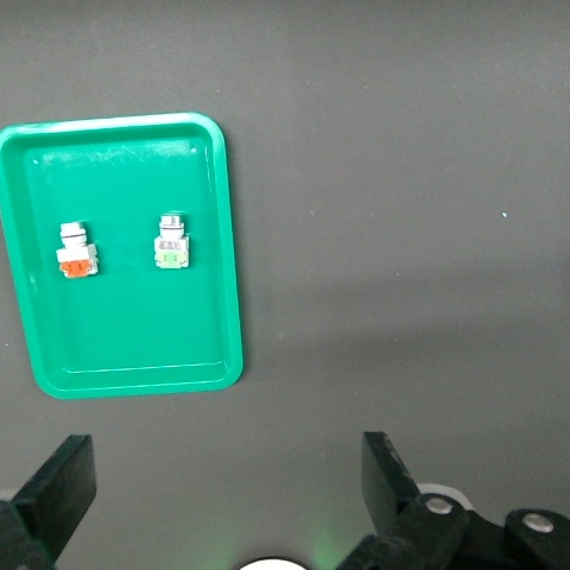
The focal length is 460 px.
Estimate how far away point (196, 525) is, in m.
0.666
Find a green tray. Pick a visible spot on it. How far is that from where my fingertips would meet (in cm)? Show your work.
Where the fingertips would meet: at (230, 464), depth ≈ 16.4 cm
Green tray: at (138, 327), depth ≈ 58.9 cm
Ahead = object depth - fingertip depth = 58.9 - 16.4 = 42.5 cm
Right of the fingertips ≈ -14.4 cm
Down from the fingertips ≈ -1.5 cm
Total distance = √(ahead² + right² + down²) = √(42.5² + (-14.4)² + (-1.5)²) = 44.9 cm
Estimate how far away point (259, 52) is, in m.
0.511
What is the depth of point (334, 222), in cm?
55.9
